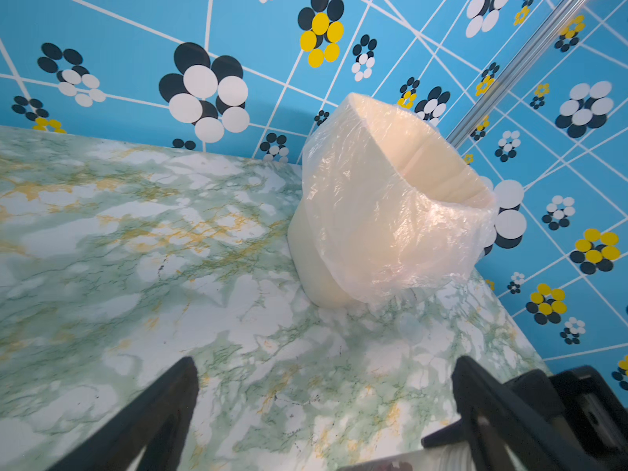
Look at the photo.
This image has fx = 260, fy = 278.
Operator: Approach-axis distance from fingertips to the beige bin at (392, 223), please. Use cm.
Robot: 17.7cm
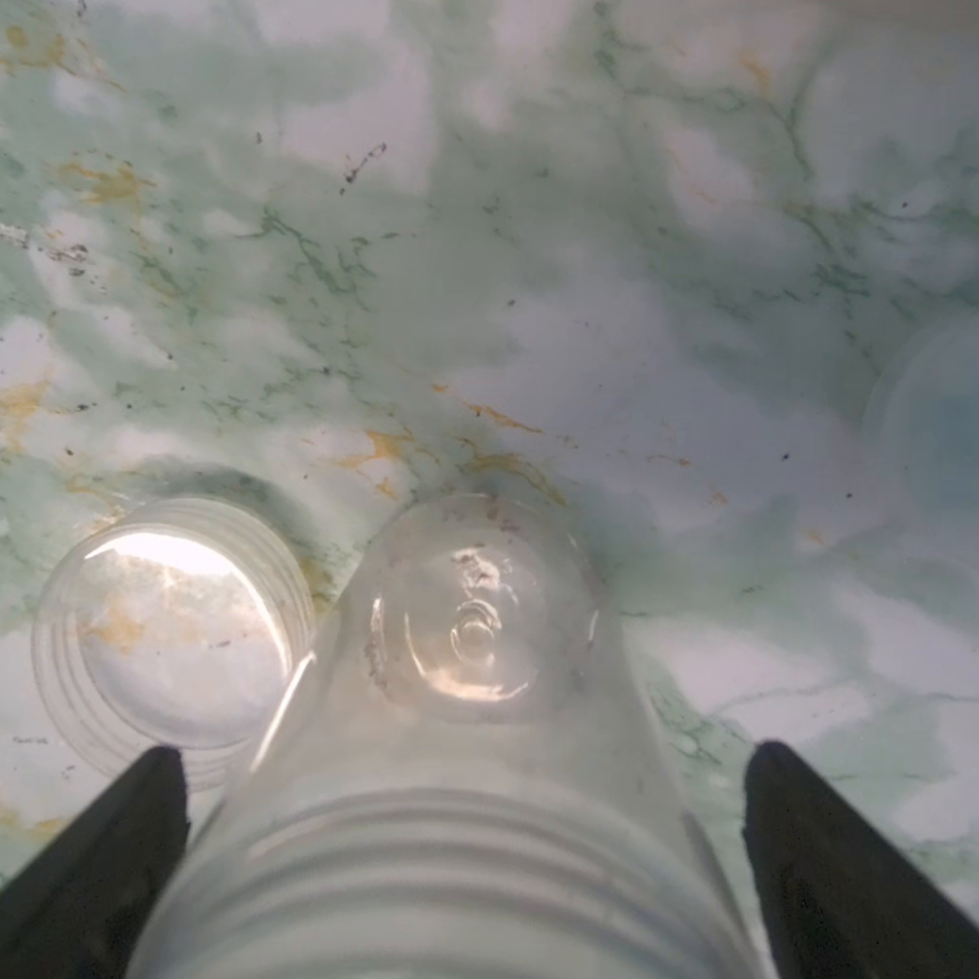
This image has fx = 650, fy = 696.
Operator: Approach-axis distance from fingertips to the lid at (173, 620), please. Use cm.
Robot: 6.7cm
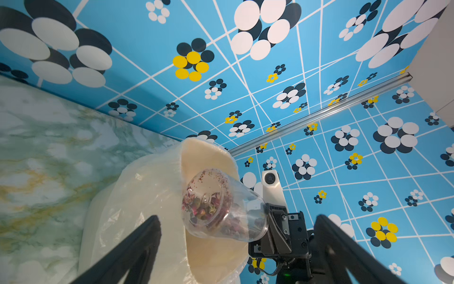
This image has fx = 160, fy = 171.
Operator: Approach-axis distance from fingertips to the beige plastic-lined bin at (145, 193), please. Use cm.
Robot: 9.3cm
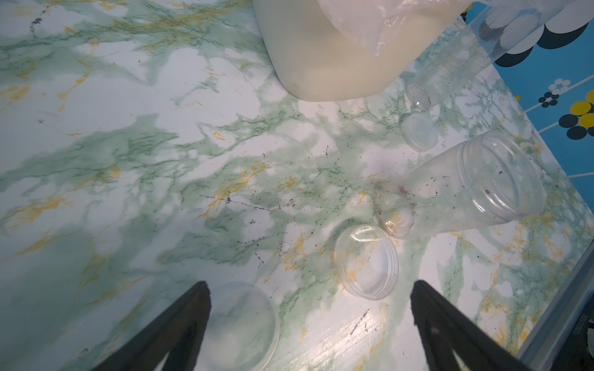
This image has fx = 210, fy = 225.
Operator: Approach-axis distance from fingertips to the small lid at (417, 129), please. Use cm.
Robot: 23.8cm
